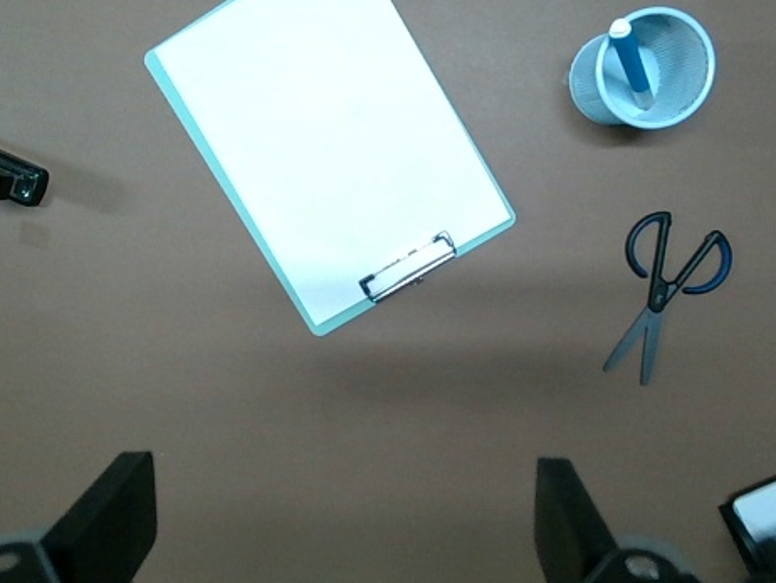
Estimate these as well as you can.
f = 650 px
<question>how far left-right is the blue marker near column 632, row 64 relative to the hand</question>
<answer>right 0.202 meters</answer>
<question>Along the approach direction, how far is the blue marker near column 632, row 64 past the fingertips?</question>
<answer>0.365 meters</answer>
